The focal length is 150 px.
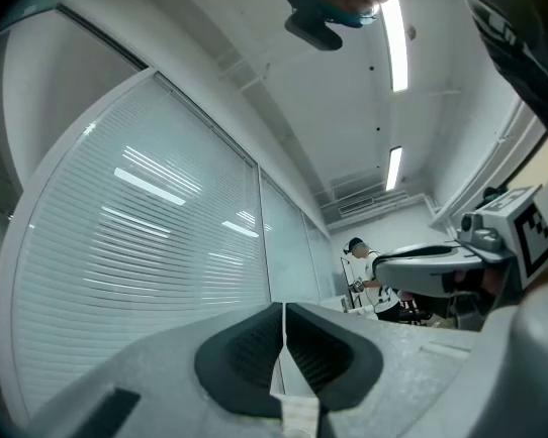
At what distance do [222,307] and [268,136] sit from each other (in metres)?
2.116

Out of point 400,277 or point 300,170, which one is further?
point 300,170

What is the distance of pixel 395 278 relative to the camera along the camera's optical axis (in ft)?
0.384

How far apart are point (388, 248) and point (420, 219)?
1182 millimetres

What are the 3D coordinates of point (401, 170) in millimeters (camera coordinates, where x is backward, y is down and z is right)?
(-2811, -1192, 2929)

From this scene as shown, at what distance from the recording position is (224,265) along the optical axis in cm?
70.8

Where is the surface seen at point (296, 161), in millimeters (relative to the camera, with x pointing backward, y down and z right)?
(-2815, -1097, 425)

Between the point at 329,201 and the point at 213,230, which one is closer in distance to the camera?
the point at 213,230

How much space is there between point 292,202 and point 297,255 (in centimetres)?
75.9

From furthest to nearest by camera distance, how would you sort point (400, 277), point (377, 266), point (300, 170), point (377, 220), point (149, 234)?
point (377, 220) > point (300, 170) > point (149, 234) > point (377, 266) > point (400, 277)

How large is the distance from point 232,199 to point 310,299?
127.9 cm

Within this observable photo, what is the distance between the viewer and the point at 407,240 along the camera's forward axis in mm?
2977

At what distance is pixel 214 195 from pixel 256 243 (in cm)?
40.5

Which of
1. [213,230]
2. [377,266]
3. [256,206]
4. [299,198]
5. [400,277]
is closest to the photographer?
[400,277]

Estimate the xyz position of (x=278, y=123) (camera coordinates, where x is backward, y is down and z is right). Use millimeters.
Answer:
(-2159, -1473, 56)

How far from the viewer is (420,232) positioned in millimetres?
2873

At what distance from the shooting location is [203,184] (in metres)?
0.773

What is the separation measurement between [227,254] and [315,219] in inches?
97.03

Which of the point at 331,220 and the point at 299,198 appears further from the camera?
the point at 331,220

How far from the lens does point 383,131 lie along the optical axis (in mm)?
2137

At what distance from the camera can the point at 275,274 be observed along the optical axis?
3.478 ft

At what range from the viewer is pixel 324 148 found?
2486 mm

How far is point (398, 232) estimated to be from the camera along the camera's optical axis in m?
3.167
